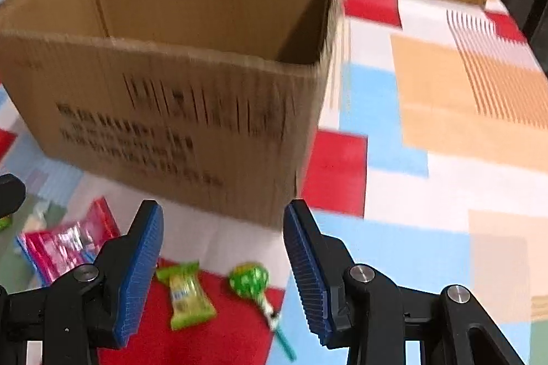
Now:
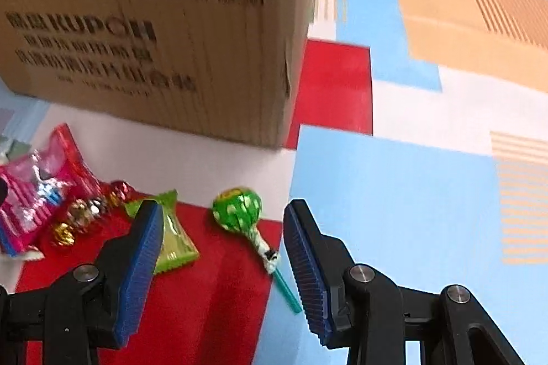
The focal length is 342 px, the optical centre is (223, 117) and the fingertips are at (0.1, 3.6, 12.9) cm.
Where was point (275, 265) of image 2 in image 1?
[277, 323]
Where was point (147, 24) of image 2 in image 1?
[187, 139]
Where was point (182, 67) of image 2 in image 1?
[212, 170]
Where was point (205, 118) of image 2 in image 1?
[225, 204]
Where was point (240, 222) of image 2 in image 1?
[251, 290]
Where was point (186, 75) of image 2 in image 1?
[214, 176]
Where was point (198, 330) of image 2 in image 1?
out of view
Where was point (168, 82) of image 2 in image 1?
[198, 178]
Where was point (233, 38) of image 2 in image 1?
[256, 158]
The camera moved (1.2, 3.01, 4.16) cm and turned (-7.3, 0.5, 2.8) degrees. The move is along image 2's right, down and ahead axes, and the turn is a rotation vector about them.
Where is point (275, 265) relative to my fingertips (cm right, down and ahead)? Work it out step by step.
In image 1: (277, 323)
Lens distortion: too large to triangulate
Estimated depth ≈ 16.2 cm
Right of the camera ≈ 2.7 cm
Down from the camera ≈ 7.6 cm
Offset = (right, down, depth) - fingertips = (2.7, 7.6, 16.2) - (0.1, 3.6, 12.9) = (2.6, 4.0, 3.3) cm
If I closed now, would that point be between the fingertips? no
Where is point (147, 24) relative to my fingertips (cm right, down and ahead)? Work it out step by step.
In image 1: (187, 139)
Lens distortion: small
With the camera's turn undone = (187, 139) rotated by (7.3, -0.5, -2.8) degrees = (184, 97)
Shift in y = 97 - 24 = 73 px
Pixels from centre = 97 - 117 = -20 px
Depth = (focal length × move down - pixels from centre × move ahead) / shift = (342 × 3.01 - (-20) × 4.16) / 73 = (1029.42 - (-83.2)) / 73 = 1112.62 / 73 = 15.2 cm
Right of the camera ≈ -3.6 cm
Down from the camera ≈ -4.3 cm
Offset = (right, down, depth) - fingertips = (-3.6, -4.3, 15.2) - (0.1, 3.6, 12.9) = (-3.7, -7.9, 2.3) cm
If I closed now, would that point be between the fingertips? no
